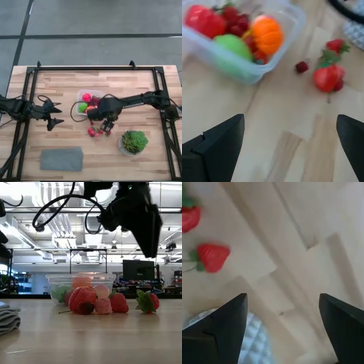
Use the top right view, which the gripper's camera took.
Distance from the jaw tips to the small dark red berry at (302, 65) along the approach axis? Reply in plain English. 19.2 centimeters.
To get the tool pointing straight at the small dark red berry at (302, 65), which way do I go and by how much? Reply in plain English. 3.5 centimeters to the right and 0.1 centimeters up in the gripper's frame.
